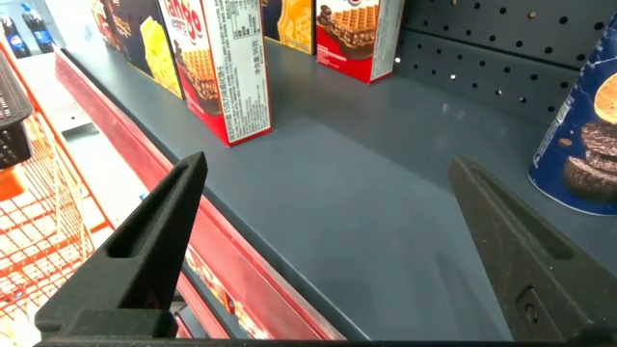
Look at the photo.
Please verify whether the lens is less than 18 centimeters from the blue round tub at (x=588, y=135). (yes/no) No
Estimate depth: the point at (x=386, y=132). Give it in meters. 0.324 meters
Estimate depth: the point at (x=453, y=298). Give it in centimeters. 19.8 centimeters
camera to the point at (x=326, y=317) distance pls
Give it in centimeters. 19.4 centimeters
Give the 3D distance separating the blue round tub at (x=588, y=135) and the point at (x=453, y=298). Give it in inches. 6.2 inches
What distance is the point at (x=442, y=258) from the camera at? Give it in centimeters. 21.9 centimeters
